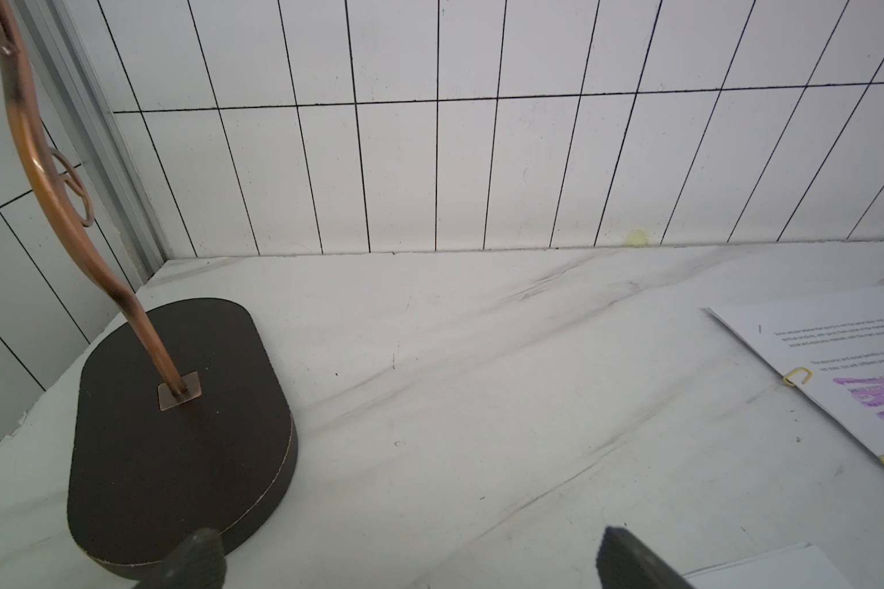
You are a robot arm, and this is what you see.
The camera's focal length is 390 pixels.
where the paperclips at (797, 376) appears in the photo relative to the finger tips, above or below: above
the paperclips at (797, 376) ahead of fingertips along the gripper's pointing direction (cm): 16.1
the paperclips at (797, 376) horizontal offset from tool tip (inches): right: 10.8
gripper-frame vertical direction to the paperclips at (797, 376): down
